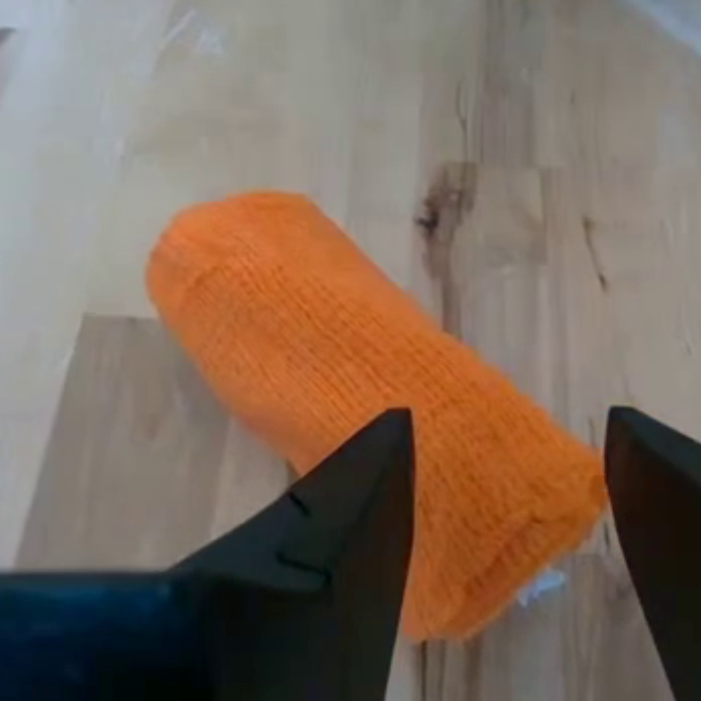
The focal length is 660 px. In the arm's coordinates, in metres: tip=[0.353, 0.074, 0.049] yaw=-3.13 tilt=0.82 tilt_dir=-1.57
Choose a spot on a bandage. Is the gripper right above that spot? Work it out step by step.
Bandage: pixel (351, 411)
Spot straight below the gripper: (505, 470)
Offset right in the picture ~ -0.030 m
Offset up in the picture ~ 0.011 m
Picture right, in the arm's axes = (cos(yaw), sin(yaw)) = (cos(-3.13), sin(-3.13)) = (-1.000, -0.012)
Picture up, in the arm's axes = (-sin(yaw), cos(yaw)) = (0.012, -1.000)
Move = offset right * picture right + offset up * picture up = -0.030 * (-1.000, -0.012) + 0.011 * (0.012, -1.000) = (0.030, -0.011) m
Target = tip + move = (0.353, 0.074) + (0.030, -0.011) = (0.383, 0.063) m
Distance to move = sqrt(0.030**2 + (-0.011)**2) = 0.032 m
Lined up (within 0.02 m)? 0.032 >= 0.02, so no
